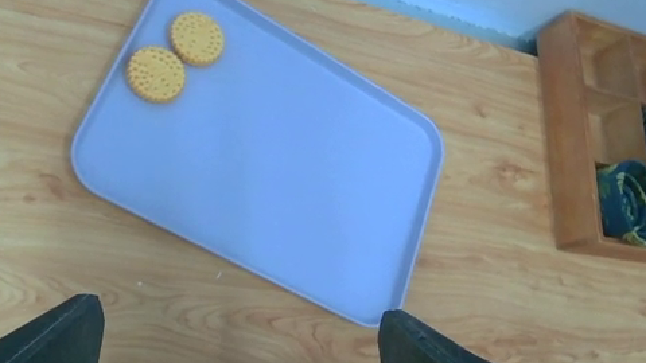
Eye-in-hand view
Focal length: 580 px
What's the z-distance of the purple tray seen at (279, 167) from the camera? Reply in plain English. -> Close to 0.506 meters.
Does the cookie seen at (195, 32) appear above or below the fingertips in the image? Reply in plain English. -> In the image, the cookie seen at (195, 32) is above the fingertips.
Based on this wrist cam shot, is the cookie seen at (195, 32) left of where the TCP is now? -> yes
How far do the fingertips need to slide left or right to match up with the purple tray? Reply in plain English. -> Roughly 0.029 meters to the right for the purple tray.
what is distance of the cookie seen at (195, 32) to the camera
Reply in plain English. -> It's roughly 0.496 meters from the lens.
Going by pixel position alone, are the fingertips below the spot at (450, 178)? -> Yes.
